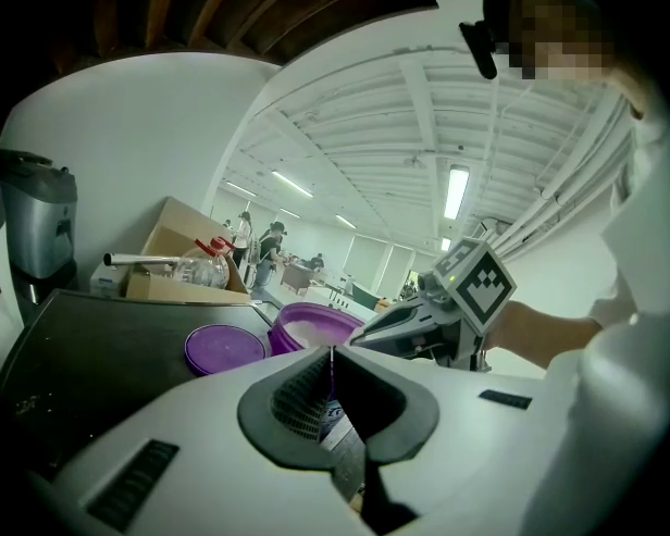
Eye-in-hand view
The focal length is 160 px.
In this picture, how far from the camera is the point at (189, 358) in m?
About 0.21 metres.

Judging from the image, how far is the point at (189, 358) from the point at (380, 269) in m?
About 4.66 metres.

Is the point at (421, 140) less than 2.3 metres from the camera? Write 1 for yes and 0 for no.
1

Is the point at (388, 199) at less than 1 metre from the camera? Write 1 for yes and 0 for no.
0

Taking the point at (456, 266) as the reference, how far behind it is the point at (207, 201) in depth in m?
About 0.98 metres.

When you look at this picture and think about how far things are from the camera, which would you say is nearer, the point at (436, 161) or the point at (380, 269)?
The point at (436, 161).

